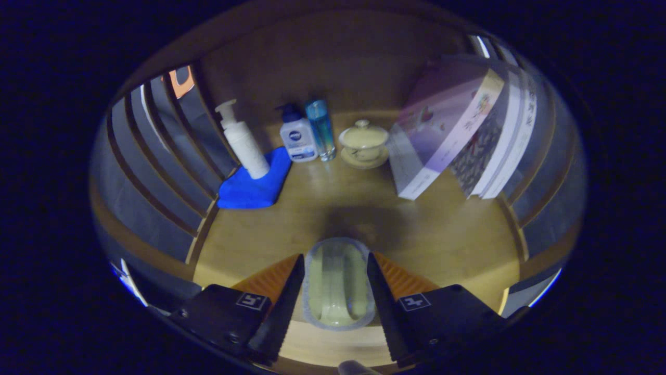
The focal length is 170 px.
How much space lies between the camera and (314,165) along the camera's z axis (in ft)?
1.058

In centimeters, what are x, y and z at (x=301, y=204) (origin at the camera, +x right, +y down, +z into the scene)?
(-5.7, 2.7, 25.6)

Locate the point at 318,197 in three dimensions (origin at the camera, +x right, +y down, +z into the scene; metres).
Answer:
(-0.030, 0.014, 0.261)

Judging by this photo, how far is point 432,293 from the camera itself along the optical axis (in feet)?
0.208

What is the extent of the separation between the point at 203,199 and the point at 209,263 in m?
0.139

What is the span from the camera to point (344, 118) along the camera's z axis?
28.1 cm

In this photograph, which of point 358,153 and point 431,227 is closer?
point 431,227

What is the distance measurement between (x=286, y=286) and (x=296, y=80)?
0.311m

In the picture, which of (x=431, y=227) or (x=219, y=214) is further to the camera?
(x=219, y=214)

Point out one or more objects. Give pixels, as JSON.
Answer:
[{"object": "pale dish", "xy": [337, 284]}]

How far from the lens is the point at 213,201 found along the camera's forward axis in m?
0.266

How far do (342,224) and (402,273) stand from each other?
5.00 inches

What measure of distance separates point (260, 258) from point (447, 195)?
0.968 feet

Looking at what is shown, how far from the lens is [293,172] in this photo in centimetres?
31.7

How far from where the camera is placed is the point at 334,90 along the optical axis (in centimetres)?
23.3

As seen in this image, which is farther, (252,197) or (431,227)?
(252,197)

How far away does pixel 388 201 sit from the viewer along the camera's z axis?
9.24 inches

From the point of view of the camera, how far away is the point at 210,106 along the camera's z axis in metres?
0.225
